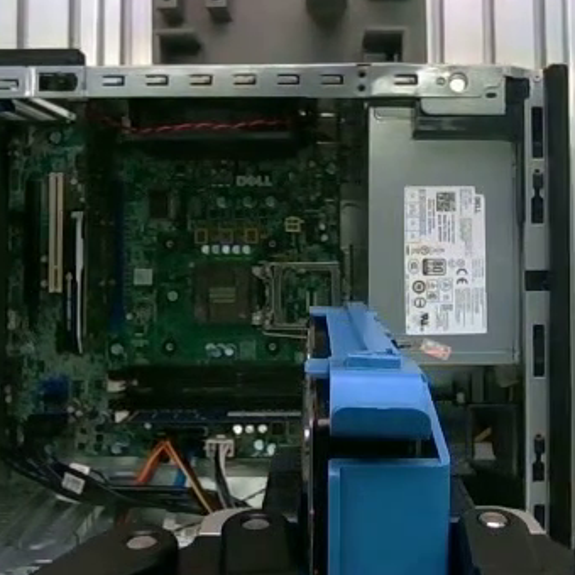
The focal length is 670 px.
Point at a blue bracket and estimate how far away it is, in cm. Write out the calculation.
Pixel: (388, 506)
Edges: (329, 466), (448, 455)
Span in pixels = sqrt((448 - 329)**2 + (466 - 455)**2) = 120 px
Actual span ~ 2.1 cm
Depth = focal length * actual span / span in pixels = 670 * 2.1 / 120 = 11.7 cm
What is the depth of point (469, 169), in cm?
35.4
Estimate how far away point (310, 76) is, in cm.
34.0
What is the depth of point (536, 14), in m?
0.522
